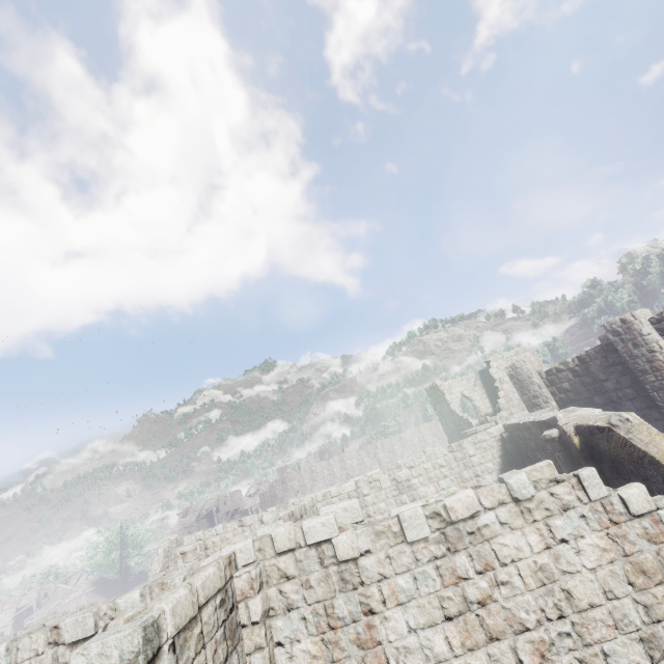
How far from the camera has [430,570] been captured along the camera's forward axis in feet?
18.4

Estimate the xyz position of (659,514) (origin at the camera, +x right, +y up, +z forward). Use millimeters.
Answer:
(5396, -3001, 5473)

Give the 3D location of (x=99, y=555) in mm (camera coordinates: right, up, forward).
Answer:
(-39287, -37713, 56000)

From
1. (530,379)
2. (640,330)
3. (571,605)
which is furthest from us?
(530,379)

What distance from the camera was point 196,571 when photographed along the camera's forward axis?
18.4ft

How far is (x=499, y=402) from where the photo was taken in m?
22.5

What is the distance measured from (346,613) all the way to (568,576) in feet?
12.0

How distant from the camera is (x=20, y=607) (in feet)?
195

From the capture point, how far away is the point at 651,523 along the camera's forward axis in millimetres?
5461

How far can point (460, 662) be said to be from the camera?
5.13 meters

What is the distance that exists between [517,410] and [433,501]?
20061 mm

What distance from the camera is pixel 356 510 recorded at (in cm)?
641

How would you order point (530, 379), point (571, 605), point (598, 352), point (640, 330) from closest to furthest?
1. point (571, 605)
2. point (640, 330)
3. point (598, 352)
4. point (530, 379)

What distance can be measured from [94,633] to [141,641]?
3737 mm

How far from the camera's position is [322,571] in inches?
227

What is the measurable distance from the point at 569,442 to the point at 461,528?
643 cm

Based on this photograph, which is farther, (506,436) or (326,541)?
(506,436)

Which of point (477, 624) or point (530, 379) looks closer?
point (477, 624)

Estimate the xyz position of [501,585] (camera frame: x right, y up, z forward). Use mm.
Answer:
(2764, -4134, 5410)

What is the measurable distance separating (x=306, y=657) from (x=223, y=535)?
11189 mm

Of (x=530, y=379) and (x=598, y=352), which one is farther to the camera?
(x=530, y=379)

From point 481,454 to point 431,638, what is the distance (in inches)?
419

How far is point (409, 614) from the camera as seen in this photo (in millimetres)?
5422
